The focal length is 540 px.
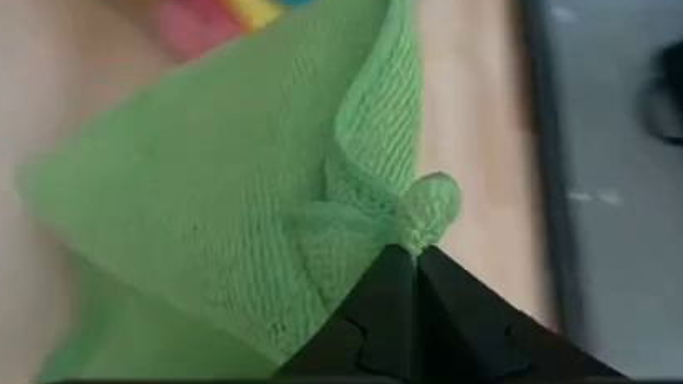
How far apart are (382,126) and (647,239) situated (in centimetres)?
208.4

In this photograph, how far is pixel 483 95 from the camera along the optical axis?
1.680ft

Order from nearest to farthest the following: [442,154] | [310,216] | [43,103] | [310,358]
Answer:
1. [310,358]
2. [310,216]
3. [43,103]
4. [442,154]

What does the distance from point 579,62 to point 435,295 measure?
214.1 centimetres

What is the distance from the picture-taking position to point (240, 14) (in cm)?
35.0

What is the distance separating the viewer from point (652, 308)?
1.836m

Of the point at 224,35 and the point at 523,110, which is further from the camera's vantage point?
the point at 523,110

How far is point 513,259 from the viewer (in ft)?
1.598

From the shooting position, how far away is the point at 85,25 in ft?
1.185

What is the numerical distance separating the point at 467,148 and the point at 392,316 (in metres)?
0.433

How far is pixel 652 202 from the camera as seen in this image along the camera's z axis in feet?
6.405

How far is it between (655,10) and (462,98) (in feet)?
7.579

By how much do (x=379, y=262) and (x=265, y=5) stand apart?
28.8cm

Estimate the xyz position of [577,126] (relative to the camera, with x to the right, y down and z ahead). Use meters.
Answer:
(0.849, -0.234, 1.874)

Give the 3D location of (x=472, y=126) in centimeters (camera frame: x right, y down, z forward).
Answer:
(12.3, -6.1, 49.7)

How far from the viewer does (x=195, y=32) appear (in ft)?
1.207

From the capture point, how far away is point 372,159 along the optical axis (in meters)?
0.136

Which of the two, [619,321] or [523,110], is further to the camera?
[619,321]

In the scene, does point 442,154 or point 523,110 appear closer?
point 442,154

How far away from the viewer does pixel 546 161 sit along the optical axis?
0.519m

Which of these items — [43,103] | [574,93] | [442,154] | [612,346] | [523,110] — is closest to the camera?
[43,103]

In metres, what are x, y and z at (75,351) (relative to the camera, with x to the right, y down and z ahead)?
(-0.150, 0.090, 0.312)
